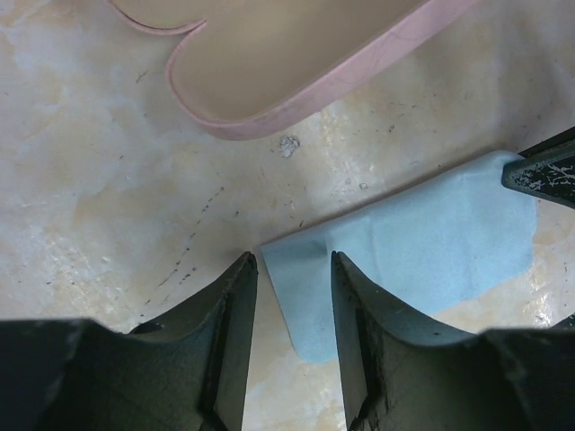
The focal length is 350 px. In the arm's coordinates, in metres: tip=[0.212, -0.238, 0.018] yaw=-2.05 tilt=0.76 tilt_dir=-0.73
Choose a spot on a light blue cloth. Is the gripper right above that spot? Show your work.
Light blue cloth: at (452, 237)
Where the gripper would land: (292, 258)
Error right in the image: about 0.082 m
Error up in the image: about 0.004 m
Image right, in the arm's axes = (cos(yaw), sin(yaw)) = (cos(-2.05), sin(-2.05)) = (-0.461, -0.887)
Image up, in the arm's axes = (-sin(yaw), cos(yaw)) = (0.887, -0.461)
Move = error right * image right + error up * image up = 0.082 * (-0.461, -0.887) + 0.004 * (0.887, -0.461) = (-0.034, -0.075) m
New position = tip + move = (0.212, -0.238) + (-0.034, -0.075) = (0.178, -0.313) m
Length of the move = sqrt((-0.034)^2 + (-0.075)^2) = 0.082 m
Lined up (within 0.02 m)? 0.082 >= 0.02, so no
